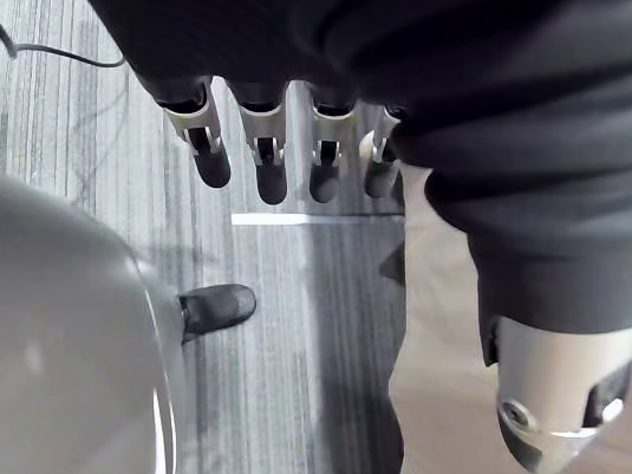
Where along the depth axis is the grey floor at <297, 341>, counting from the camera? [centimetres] 59.1
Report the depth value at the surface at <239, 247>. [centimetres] 60.8
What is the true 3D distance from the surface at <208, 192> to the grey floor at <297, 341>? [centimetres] 29.0
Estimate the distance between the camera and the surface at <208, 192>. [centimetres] 61.8
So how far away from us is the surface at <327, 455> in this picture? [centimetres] 56.2
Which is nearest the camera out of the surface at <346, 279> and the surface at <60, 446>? surface at <60, 446>
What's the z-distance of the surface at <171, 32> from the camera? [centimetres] 7.3
